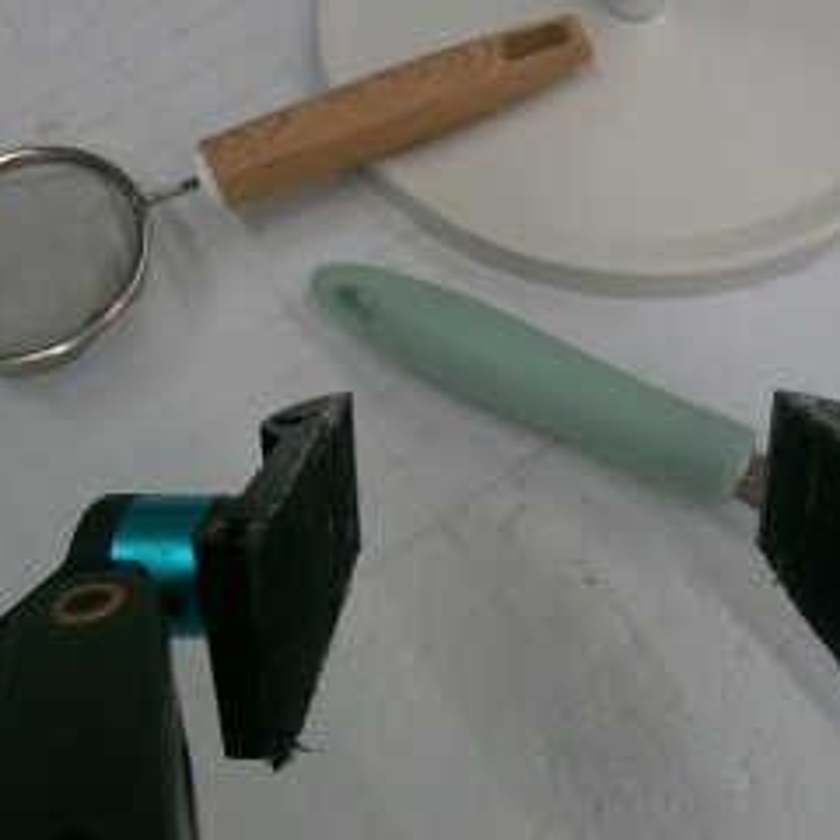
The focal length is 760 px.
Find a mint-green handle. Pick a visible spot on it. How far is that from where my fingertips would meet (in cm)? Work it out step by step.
Where the fingertips would meet: pixel (543, 462), depth ≈ 11.2 cm
Mint-green handle: pixel (460, 341), depth ≈ 19.7 cm
Forward = object depth − fingertip depth = 19.7 − 11.2 = 8.5 cm
Right of the fingertips ≈ -1.5 cm
Down from the fingertips ≈ -2.6 cm
Straight-line distance = √(forward² + right² + down²) = √(8.5² + (-1.5)² + (-2.6)²) = 9.0 cm
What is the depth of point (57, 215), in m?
0.237
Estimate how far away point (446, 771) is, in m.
0.180
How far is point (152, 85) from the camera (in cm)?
25.4
